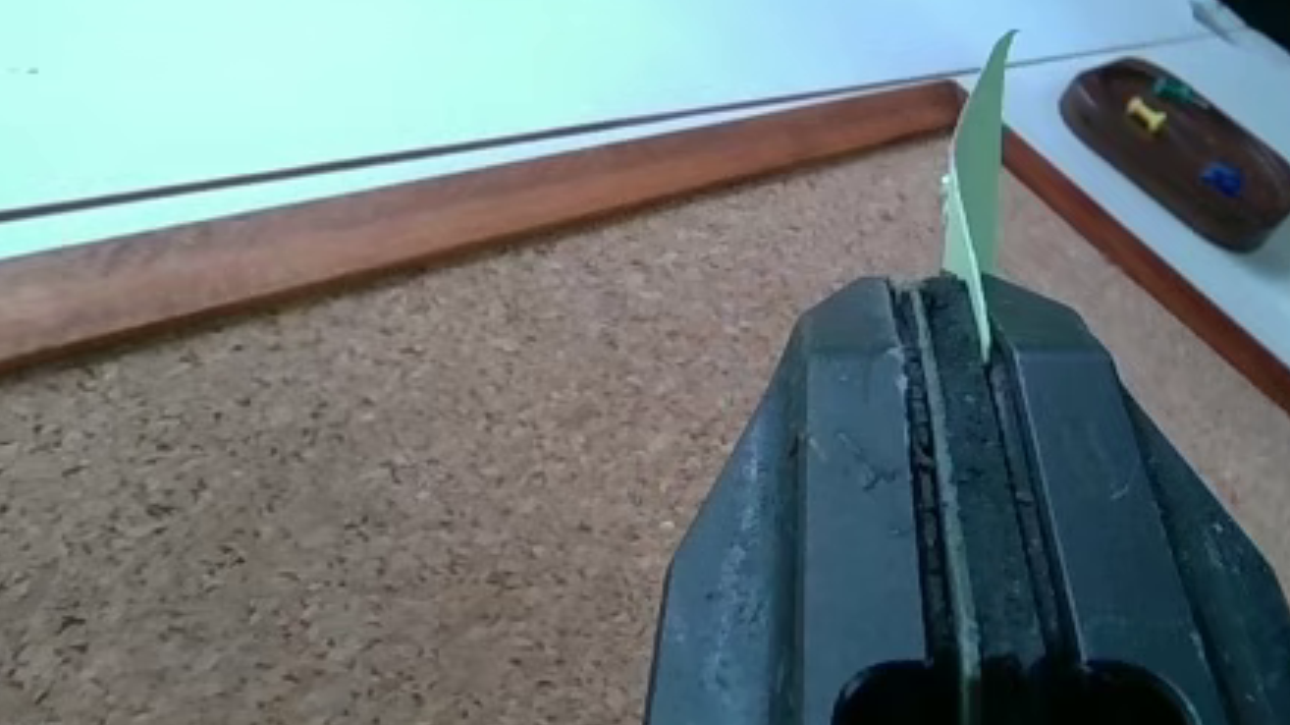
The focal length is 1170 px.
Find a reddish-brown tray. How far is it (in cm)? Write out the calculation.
Location: (1262, 207)
Endpoints: (1081, 72), (1279, 226)
Size in pixels = sqrt((1279 - 1081)**2 + (226 - 72)**2) = 251 px
Real size ~ 8.8 cm
Distance from the camera = focal length * real size / size in pixels = 1170 * 8.8 / 251 = 41.0 cm
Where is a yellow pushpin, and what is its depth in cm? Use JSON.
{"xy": [1147, 113], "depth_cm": 41.8}
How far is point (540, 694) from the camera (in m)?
0.154
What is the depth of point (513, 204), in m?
0.229
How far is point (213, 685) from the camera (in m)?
0.136
